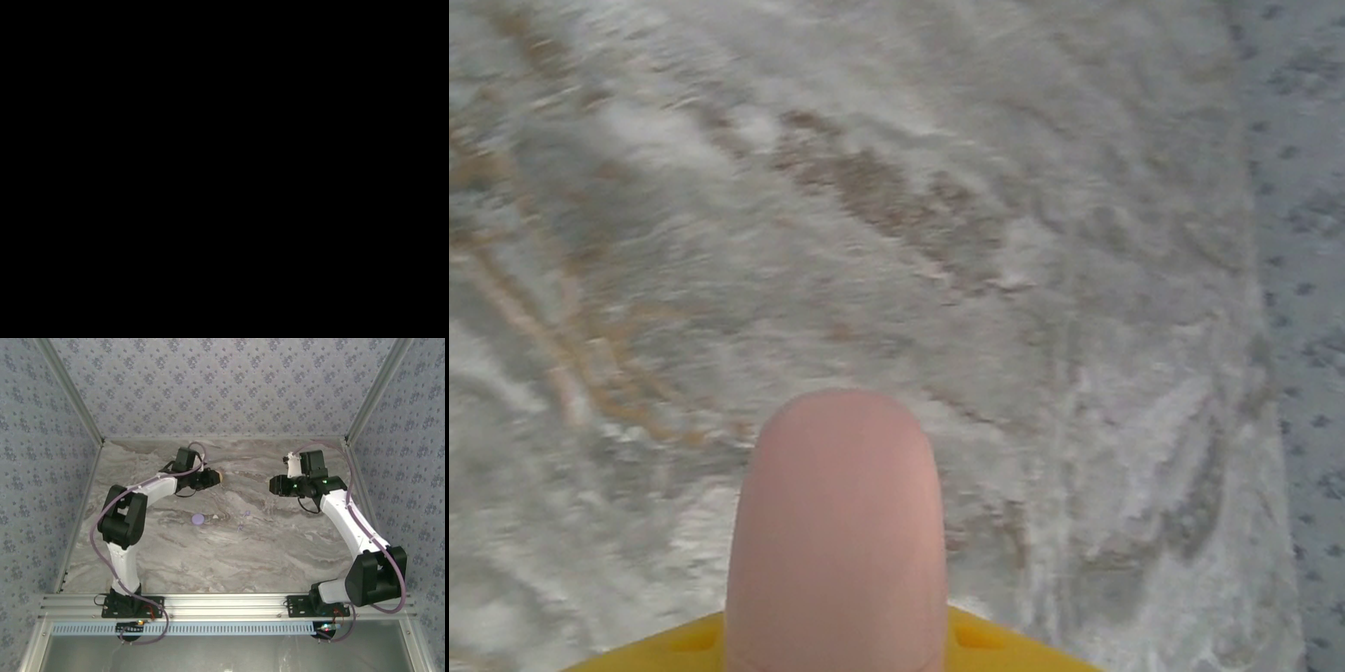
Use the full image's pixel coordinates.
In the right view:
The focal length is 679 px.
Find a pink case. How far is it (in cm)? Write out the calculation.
Location: (831, 550)
Endpoints: (727, 594), (947, 598)
Apparent size = sqrt((947 - 727)**2 + (598 - 594)**2) = 220 px
Actual size ~ 1.9 cm
Distance from the camera = focal length * actual size / apparent size = 679 * 1.9 / 220 = 5.9 cm
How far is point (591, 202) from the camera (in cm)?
16.4
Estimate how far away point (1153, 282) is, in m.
0.39
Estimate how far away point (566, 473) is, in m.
0.16
